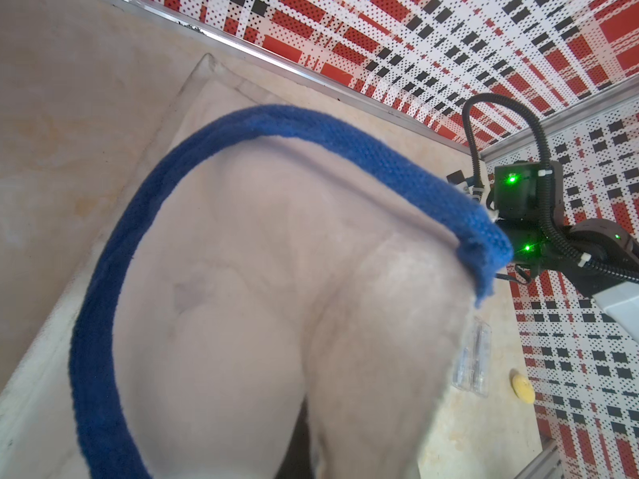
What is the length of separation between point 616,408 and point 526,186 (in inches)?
25.89

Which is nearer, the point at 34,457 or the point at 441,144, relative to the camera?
the point at 34,457

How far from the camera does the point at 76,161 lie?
276mm

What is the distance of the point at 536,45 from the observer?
0.482 meters

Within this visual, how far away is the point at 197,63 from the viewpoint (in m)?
0.373

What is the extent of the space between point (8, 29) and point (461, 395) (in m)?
0.796

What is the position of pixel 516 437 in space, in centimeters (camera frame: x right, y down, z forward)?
(43.9, 41.3, 59.3)

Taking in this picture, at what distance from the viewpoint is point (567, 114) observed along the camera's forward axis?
0.655 m

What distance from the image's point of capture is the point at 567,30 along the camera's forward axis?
0.452 metres

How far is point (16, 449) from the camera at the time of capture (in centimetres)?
21.9

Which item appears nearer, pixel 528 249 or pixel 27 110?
pixel 27 110

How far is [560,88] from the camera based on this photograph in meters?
0.586

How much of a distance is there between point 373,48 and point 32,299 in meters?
0.568

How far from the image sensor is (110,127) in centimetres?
29.9

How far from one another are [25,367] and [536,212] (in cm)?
53.3

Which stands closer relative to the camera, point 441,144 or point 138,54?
point 138,54

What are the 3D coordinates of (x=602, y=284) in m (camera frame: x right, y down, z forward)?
(0.306, 0.045, 0.283)

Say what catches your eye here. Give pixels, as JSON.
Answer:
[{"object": "fabric", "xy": [250, 290]}, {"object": "blue handle", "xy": [313, 129]}]
